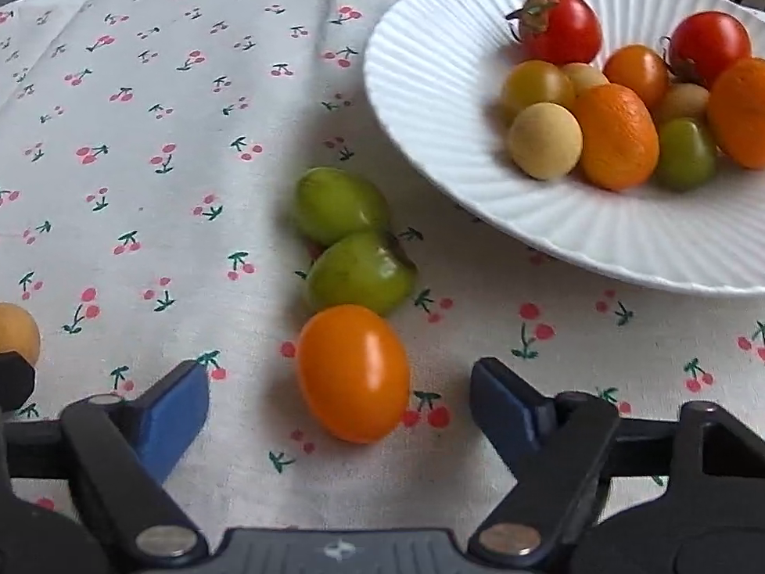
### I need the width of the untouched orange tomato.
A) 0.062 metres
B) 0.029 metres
B) 0.029 metres

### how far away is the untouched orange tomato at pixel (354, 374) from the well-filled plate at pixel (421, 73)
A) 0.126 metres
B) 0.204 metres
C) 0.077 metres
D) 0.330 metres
A) 0.126 metres

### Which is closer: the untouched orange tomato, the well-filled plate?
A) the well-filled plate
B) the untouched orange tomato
B) the untouched orange tomato

